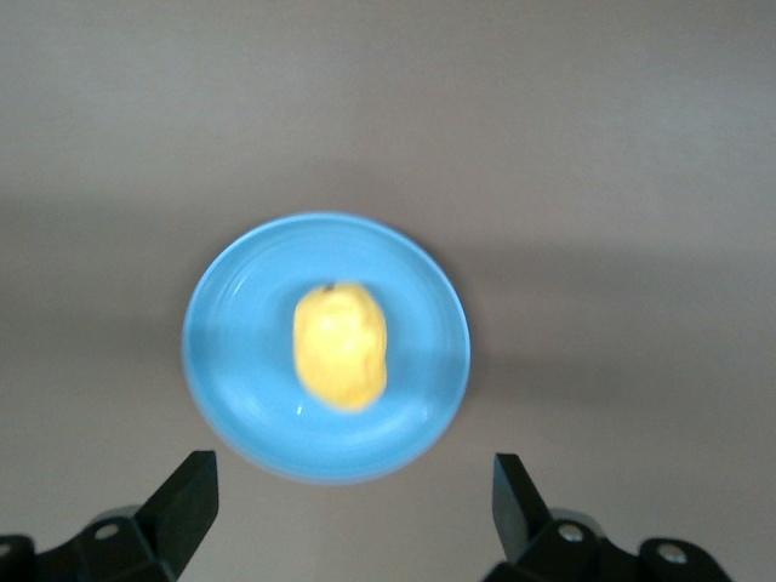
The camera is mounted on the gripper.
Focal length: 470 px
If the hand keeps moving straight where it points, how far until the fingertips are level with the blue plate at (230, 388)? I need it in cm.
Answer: 18.1 cm.
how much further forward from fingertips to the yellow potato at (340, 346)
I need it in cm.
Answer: 13.1 cm.
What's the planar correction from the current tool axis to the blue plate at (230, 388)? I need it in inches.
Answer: 4.2 in to the left / 1.3 in down.
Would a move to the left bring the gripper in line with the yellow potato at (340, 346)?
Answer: Yes.
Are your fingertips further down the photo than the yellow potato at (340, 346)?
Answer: Yes.
